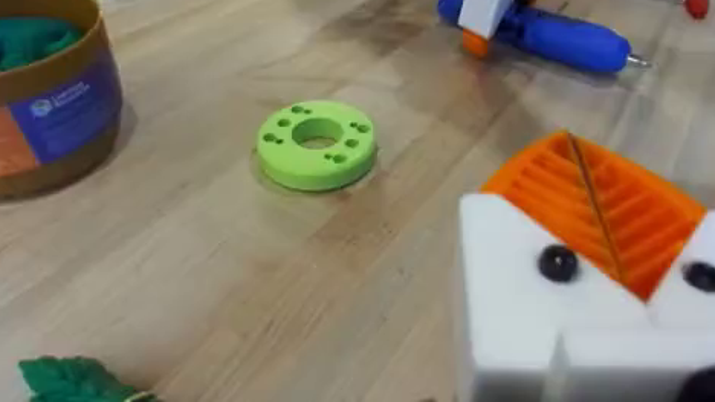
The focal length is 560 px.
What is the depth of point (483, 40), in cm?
53.1
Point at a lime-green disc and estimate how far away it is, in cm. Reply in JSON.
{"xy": [313, 142], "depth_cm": 43.5}
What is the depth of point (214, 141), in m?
0.432
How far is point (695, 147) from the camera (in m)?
0.475
